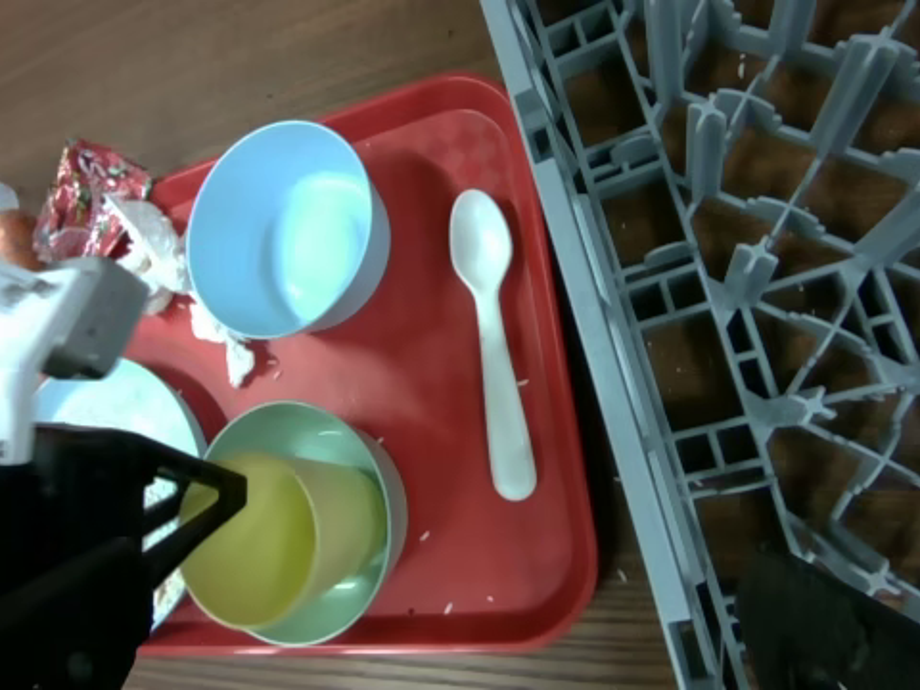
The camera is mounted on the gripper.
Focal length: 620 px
If the arm slides the red wrapper at (x=79, y=230) to the right in the image, does that move it away from or toward the white spoon at (x=480, y=240)?
Toward
Compared with the spot now at the image centre, does the red wrapper at (x=79, y=230) slip out of the picture earlier or later when the camera turns left?
Later
